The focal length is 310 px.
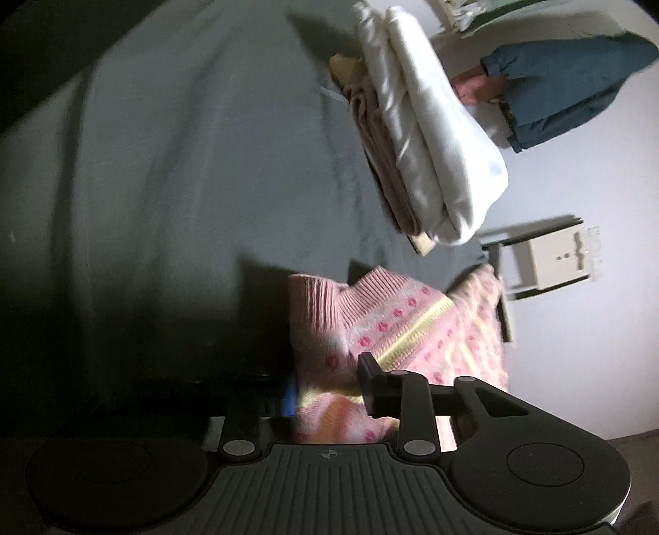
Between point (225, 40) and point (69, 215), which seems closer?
point (69, 215)

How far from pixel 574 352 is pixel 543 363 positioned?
0.229 meters

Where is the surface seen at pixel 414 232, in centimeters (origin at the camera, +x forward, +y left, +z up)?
(25.9, -7.5, 4.5)

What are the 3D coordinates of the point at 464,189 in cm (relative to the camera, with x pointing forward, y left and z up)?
(20.9, -10.3, 7.2)

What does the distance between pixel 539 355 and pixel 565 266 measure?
0.641 m

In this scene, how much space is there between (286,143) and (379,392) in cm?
13.5

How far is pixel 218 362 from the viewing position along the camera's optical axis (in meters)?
0.110

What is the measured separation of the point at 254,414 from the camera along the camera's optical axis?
0.249 feet

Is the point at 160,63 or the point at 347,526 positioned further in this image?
the point at 160,63

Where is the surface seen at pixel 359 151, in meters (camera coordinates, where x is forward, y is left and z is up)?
(0.219, -0.024, 0.101)

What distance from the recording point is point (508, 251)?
1.431 metres

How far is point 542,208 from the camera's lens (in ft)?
4.163

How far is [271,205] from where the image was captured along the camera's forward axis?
14.2 cm

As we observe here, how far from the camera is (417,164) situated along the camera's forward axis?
0.218 meters

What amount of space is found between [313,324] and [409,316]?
0.073 meters

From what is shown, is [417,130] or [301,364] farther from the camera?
[417,130]

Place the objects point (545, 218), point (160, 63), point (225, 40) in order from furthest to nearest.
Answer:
1. point (545, 218)
2. point (225, 40)
3. point (160, 63)

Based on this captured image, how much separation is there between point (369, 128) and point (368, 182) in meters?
0.053

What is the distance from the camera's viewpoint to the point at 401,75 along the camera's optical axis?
0.608 feet

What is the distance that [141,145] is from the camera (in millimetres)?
91

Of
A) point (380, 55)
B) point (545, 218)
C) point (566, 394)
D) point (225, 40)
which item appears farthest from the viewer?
point (566, 394)

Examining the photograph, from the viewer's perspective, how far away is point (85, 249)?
0.240ft
